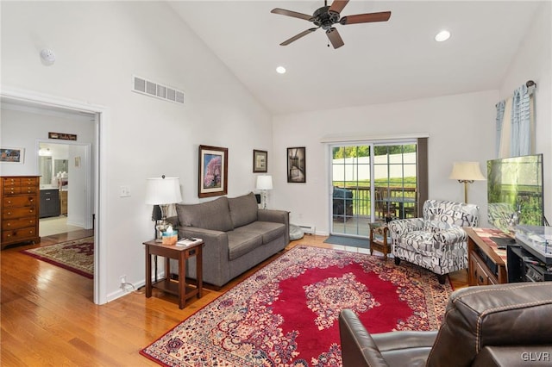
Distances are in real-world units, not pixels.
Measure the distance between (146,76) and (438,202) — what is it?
4.44m

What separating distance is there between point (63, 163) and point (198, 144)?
7.23 m

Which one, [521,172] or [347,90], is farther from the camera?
[347,90]

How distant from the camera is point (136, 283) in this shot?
3.13 metres

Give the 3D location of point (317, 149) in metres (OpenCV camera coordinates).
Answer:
(0.90, -0.73, 5.59)

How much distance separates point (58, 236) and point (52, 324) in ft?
13.5

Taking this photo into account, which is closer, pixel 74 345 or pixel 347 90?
pixel 74 345

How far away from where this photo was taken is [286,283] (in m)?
3.19

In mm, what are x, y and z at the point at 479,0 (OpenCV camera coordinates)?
(2217, -1992, 2830)

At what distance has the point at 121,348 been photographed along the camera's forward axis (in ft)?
6.70

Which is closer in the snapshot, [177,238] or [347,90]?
[177,238]

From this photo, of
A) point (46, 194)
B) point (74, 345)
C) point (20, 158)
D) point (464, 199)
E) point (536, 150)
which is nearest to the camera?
point (74, 345)

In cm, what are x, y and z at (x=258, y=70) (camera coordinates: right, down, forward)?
(-31, -199, 456)

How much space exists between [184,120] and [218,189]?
1284mm

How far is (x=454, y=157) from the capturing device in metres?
4.46

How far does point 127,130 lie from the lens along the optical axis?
298 centimetres

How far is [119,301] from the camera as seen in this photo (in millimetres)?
2785

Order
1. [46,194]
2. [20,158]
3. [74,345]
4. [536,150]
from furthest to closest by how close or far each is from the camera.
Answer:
[46,194] > [20,158] > [536,150] > [74,345]

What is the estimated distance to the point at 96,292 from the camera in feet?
9.00

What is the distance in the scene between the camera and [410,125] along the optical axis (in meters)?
4.77

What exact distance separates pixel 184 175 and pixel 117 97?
4.20 ft

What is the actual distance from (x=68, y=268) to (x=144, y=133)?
2.34 m

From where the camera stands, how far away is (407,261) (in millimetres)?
3652
